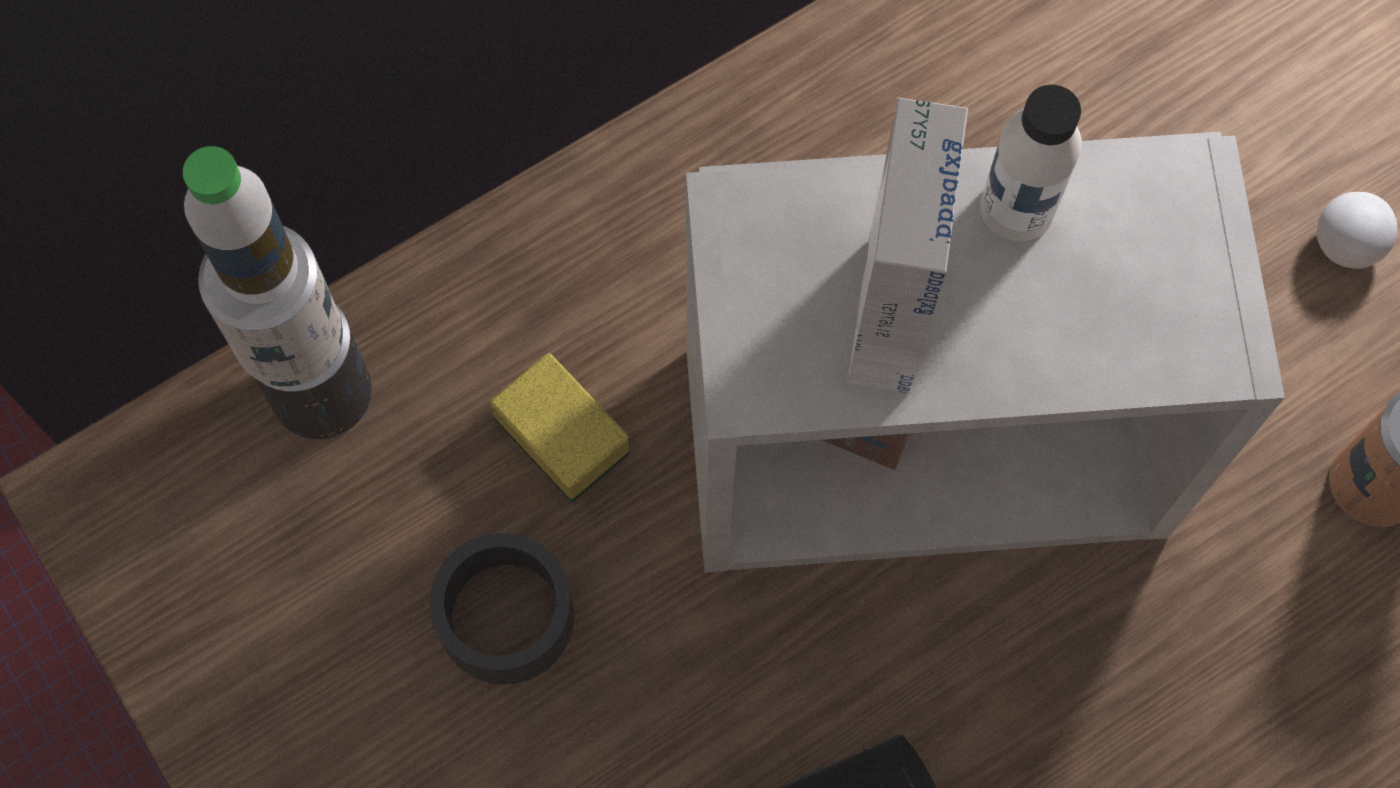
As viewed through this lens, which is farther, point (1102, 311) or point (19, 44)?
point (19, 44)

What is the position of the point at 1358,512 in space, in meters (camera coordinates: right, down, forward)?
(0.466, 0.084, 1.406)

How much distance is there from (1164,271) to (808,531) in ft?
1.144

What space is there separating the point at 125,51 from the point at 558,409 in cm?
50.6

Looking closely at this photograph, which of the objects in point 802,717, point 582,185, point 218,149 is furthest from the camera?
point 582,185

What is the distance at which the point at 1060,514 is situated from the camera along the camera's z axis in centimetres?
140.8

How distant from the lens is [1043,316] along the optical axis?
1.159 m

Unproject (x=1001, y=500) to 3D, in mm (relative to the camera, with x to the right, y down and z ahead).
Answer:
(214, 76, 1411)

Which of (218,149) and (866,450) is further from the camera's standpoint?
(866,450)

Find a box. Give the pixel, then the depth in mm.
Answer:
[908, 243], 982 mm

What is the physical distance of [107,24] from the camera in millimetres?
1568

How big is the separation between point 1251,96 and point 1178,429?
1.182 feet

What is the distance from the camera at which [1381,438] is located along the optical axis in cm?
132.2

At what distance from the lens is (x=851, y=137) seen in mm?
1527

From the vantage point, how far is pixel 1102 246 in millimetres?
1174

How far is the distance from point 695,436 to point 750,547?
0.288 ft

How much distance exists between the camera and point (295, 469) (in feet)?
4.702

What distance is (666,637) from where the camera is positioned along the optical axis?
1393 mm
